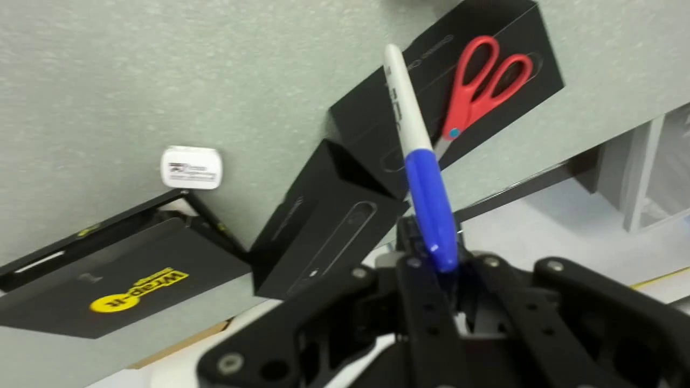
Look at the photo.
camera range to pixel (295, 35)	0.375 meters
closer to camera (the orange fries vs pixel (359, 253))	not visible
